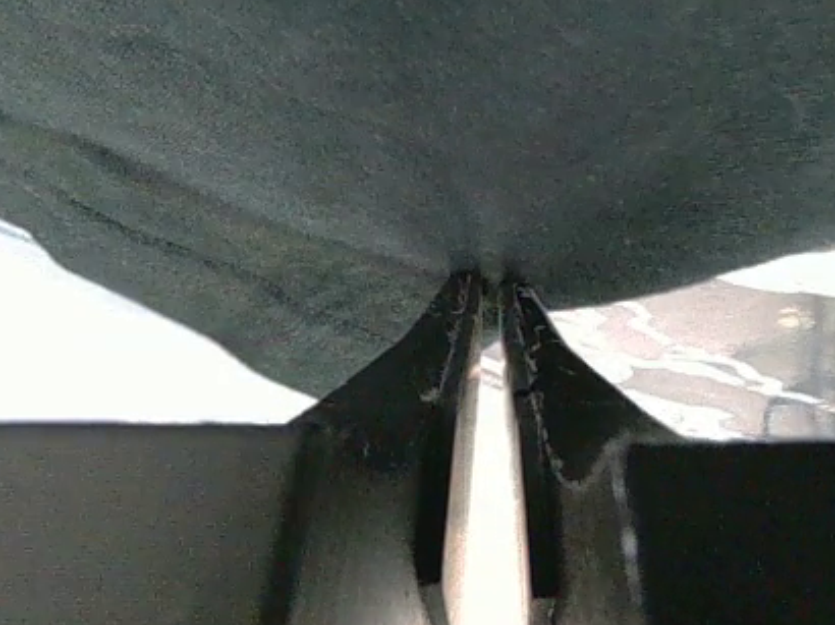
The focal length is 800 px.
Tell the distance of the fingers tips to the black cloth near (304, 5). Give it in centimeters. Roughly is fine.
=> roughly 7 cm
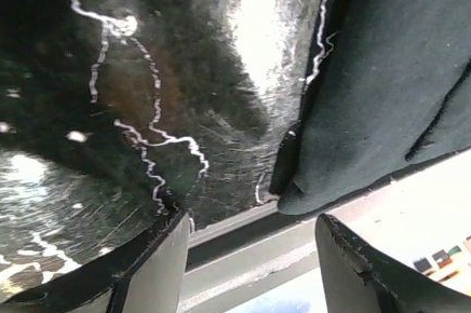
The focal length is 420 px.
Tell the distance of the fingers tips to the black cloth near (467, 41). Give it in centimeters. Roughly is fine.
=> roughly 9 cm
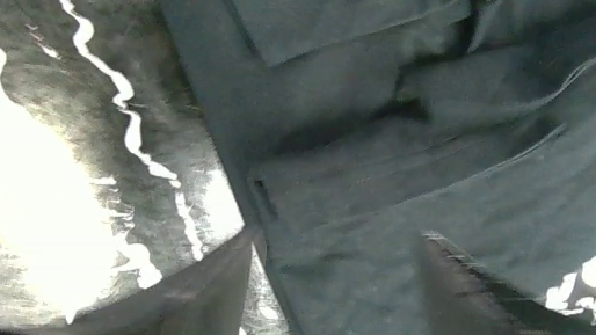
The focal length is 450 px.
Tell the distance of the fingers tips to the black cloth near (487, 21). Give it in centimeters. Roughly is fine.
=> roughly 15 cm
